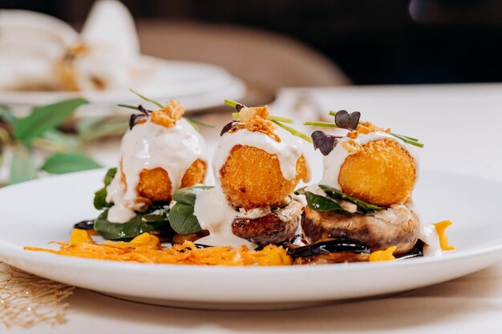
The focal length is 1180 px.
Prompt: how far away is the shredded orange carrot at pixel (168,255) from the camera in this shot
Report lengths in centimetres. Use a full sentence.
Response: Seen from the camera, the shredded orange carrot at pixel (168,255) lies at a depth of 54.6 cm.

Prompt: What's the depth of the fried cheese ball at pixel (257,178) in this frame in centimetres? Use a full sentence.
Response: From the look of it, the fried cheese ball at pixel (257,178) is 58.5 cm from the camera.

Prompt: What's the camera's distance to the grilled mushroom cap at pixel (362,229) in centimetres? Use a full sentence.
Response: Seen from the camera, the grilled mushroom cap at pixel (362,229) lies at a depth of 56.4 cm.

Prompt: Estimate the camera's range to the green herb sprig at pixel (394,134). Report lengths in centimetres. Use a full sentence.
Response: Seen from the camera, the green herb sprig at pixel (394,134) lies at a depth of 58.5 cm.

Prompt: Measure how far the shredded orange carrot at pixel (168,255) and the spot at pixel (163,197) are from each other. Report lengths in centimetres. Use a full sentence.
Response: The Euclidean distance from the shredded orange carrot at pixel (168,255) to the spot at pixel (163,197) measures 10.3 cm.

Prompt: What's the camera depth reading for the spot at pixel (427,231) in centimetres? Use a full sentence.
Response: The spot at pixel (427,231) lies at roughly 58.9 cm from the camera.

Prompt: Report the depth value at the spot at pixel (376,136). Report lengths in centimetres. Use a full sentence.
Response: The depth at the spot at pixel (376,136) is 57.9 cm.

